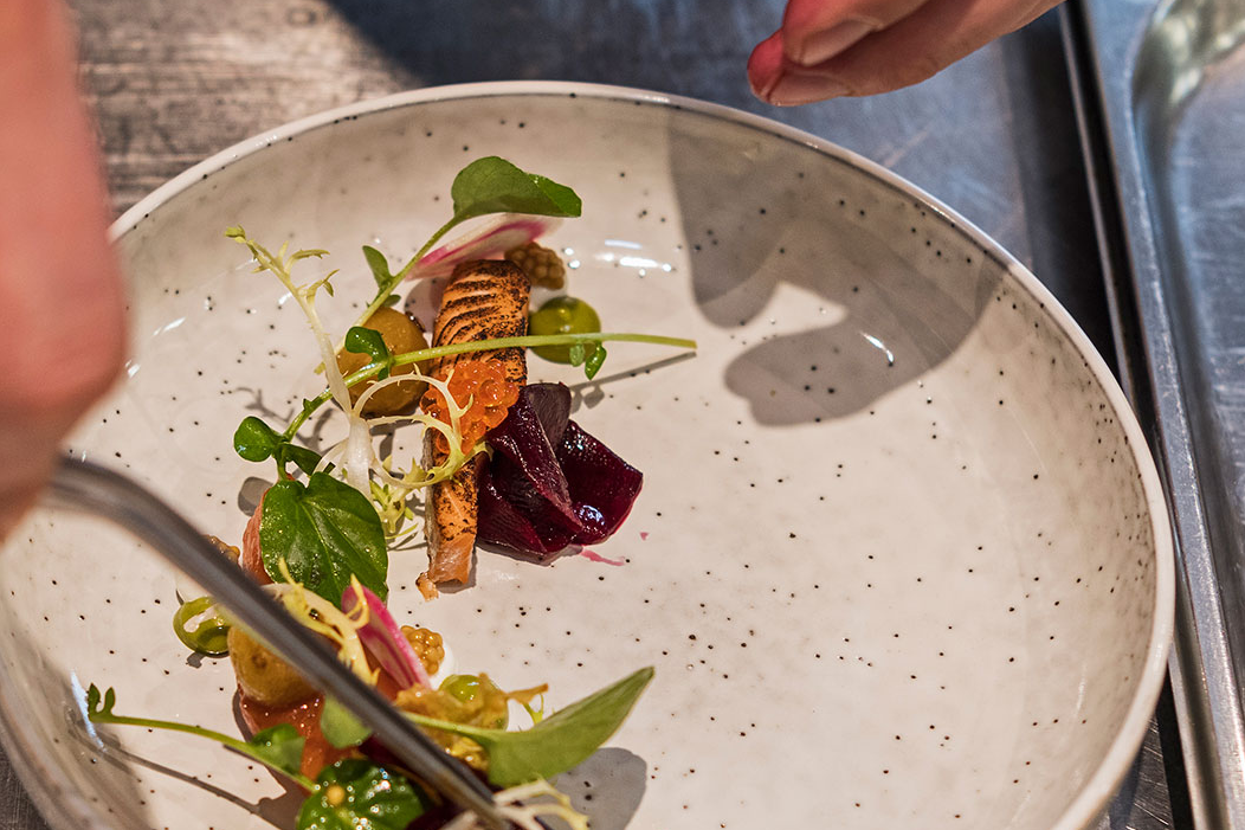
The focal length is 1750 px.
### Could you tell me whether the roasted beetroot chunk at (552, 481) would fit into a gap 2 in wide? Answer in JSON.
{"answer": true}

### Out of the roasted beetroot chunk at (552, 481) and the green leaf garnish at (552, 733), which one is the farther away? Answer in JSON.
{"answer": "roasted beetroot chunk"}

